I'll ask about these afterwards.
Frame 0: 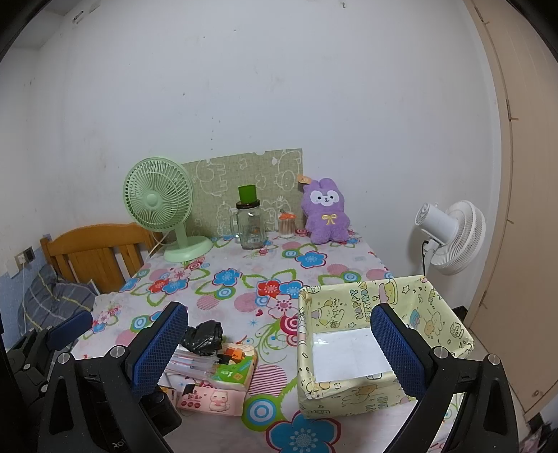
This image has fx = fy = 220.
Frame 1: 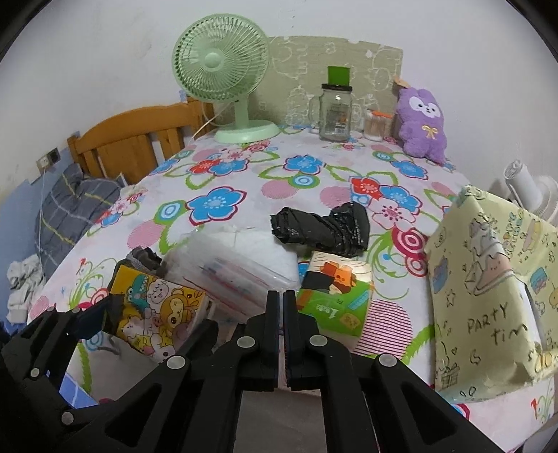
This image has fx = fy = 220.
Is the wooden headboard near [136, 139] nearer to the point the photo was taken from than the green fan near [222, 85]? No.
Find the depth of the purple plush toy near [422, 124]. 16.1 inches.
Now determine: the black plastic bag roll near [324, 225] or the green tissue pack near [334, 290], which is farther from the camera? The black plastic bag roll.
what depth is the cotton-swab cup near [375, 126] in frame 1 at 19.3 inches.
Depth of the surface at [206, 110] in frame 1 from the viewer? 23.7 inches.
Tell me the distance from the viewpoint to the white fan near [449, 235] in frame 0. 23.8 inches.
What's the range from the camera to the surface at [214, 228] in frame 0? 31.3 inches.
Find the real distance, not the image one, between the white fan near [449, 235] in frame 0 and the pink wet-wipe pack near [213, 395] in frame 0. 31.8 inches.
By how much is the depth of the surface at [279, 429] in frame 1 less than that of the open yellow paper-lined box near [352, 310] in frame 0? 7.6 inches.
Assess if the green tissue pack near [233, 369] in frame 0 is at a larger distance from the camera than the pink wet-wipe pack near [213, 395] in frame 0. Yes.
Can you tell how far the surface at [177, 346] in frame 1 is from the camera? 3.9 inches.
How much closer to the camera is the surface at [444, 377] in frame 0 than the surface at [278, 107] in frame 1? 21.6 inches.
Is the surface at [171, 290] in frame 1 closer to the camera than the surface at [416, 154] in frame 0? Yes.
